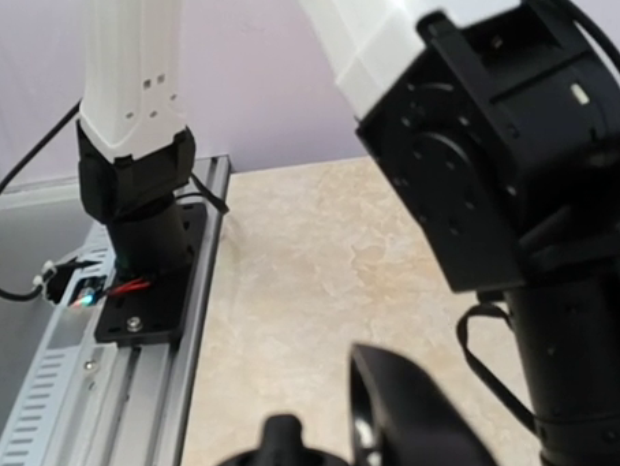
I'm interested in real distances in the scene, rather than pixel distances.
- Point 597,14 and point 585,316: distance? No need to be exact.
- About 589 millimetres.
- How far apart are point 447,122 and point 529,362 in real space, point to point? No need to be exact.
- The distance is about 90 millimetres.
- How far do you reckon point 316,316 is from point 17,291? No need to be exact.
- About 282 millimetres.
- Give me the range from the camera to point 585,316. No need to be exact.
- 217 millimetres, roughly.
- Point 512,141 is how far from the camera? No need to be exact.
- Somewhere near 208 millimetres.
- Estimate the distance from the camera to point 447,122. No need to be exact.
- Roughly 221 millimetres.
